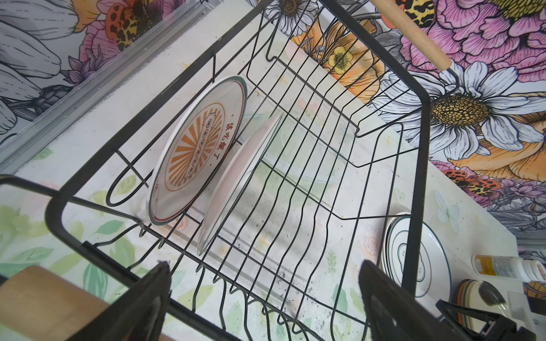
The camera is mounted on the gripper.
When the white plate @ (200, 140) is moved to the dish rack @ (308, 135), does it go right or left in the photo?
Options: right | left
right
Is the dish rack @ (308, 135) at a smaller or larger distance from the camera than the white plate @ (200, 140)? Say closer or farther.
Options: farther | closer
farther
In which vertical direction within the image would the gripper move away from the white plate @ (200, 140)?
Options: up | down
down
